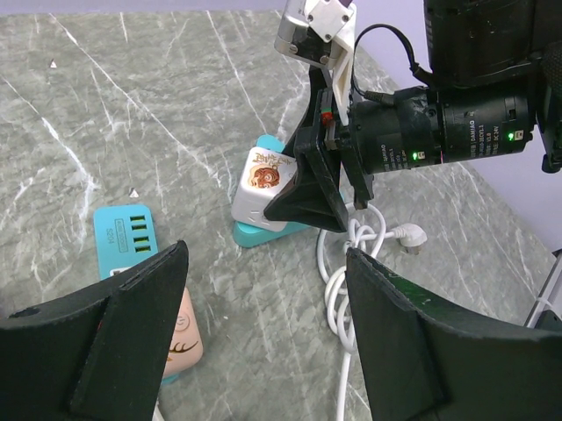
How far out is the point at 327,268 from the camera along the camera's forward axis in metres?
0.409

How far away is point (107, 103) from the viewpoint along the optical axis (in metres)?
0.404

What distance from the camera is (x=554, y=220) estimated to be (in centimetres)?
63.8

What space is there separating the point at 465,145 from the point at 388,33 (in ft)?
2.014

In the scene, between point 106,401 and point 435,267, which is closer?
point 106,401

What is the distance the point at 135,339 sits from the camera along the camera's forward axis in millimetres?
98

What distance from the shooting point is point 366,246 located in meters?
0.416

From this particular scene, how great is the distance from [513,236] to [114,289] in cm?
69.5

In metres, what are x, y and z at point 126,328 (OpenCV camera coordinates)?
(-0.041, 0.031, 0.092)

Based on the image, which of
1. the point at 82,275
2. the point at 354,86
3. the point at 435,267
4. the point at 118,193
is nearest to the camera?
the point at 354,86

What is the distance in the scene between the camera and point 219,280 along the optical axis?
1.144 feet

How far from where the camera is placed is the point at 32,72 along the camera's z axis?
384 mm

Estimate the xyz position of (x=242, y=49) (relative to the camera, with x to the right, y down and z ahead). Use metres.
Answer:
(-0.061, -0.271, 0.567)

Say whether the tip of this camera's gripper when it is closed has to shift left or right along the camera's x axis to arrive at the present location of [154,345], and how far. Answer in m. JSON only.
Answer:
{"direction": "left", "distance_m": 0.035}

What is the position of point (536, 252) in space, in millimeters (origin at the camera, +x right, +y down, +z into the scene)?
(466, 72, 616)

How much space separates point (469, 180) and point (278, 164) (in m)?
0.482

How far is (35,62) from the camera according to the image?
1.286 feet

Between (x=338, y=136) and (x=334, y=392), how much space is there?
0.837ft

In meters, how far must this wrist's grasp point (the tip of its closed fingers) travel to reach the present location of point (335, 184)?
0.111

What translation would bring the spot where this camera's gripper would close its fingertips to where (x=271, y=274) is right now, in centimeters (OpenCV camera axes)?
(-0.3, 5.0, 22.6)

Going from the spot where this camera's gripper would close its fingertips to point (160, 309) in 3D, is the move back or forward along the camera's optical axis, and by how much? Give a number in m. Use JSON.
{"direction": "back", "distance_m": 0.032}

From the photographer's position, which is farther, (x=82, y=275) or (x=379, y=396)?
(x=82, y=275)

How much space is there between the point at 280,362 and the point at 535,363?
31.5cm

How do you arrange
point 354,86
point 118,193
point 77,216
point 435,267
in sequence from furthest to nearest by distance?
1. point 435,267
2. point 118,193
3. point 77,216
4. point 354,86

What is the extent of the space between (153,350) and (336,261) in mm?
328

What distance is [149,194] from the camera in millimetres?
366

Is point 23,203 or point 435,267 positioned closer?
point 23,203
